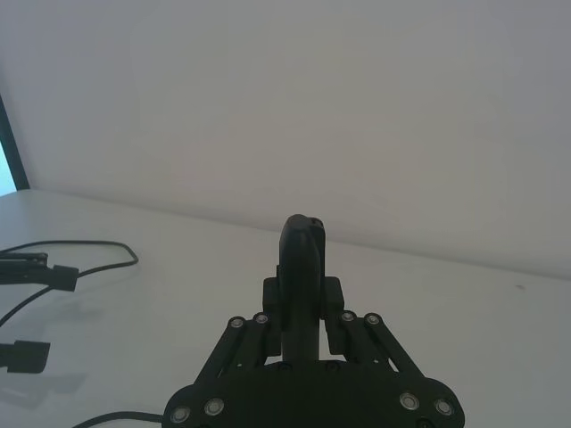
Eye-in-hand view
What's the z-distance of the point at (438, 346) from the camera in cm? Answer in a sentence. I'd estimate 34.0 centimeters.
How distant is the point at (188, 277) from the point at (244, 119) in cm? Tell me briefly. Estimated: 23.7 centimeters.
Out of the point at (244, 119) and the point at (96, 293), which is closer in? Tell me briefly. The point at (96, 293), I think.
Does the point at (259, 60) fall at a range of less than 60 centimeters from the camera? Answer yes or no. Yes
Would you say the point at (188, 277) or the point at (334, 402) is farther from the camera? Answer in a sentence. The point at (188, 277) sits farther back.
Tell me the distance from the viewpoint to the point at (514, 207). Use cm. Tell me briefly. Around 44.9 centimeters.
